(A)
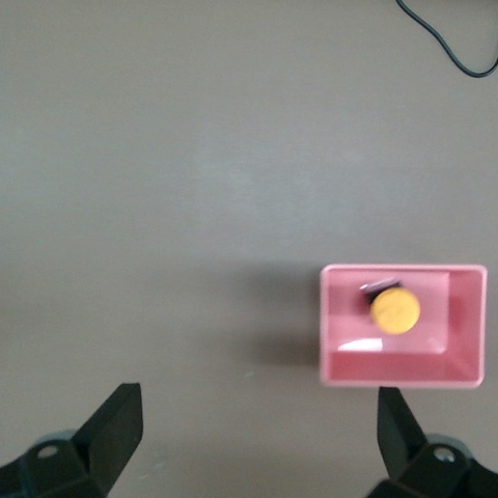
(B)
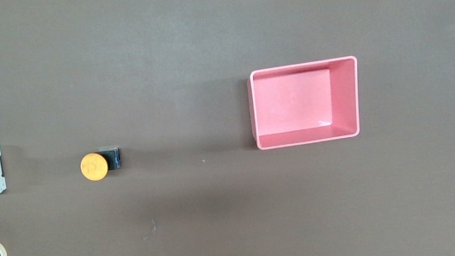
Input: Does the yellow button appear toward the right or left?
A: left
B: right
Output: A
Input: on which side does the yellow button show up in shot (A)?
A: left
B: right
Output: B
